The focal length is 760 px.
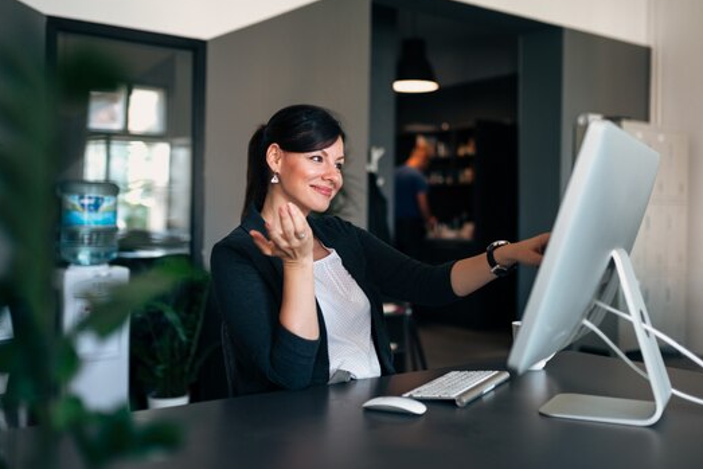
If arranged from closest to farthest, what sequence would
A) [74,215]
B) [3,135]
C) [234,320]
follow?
[3,135] < [234,320] < [74,215]

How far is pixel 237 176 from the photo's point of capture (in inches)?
182

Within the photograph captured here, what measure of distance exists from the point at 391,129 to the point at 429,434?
4768 mm

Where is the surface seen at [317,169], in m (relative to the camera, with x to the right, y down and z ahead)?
(-0.09, -0.18, 2.09)

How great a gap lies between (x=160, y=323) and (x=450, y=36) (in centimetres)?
680

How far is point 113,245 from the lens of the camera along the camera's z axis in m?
4.32

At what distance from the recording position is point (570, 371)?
1.93m

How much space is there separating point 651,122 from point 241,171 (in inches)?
172

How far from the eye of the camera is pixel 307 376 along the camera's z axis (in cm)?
171

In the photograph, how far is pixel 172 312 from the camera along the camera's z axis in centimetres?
414

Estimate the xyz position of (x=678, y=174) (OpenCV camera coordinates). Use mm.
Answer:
(2887, -535, 6750)

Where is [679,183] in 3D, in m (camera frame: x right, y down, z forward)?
(2.91, -0.45, 6.77)

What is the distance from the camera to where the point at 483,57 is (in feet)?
33.4

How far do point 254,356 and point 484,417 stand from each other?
56 centimetres

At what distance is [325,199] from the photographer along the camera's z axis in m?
2.11

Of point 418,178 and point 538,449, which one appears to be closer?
point 538,449

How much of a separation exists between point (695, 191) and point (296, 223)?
627cm

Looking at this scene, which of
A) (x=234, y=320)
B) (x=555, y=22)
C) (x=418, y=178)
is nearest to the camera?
(x=234, y=320)

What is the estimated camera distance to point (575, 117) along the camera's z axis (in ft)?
21.3

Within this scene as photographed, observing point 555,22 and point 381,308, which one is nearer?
point 381,308

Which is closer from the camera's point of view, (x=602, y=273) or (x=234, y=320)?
(x=602, y=273)

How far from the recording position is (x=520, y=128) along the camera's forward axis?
22.3 feet

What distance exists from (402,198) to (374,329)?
254 inches
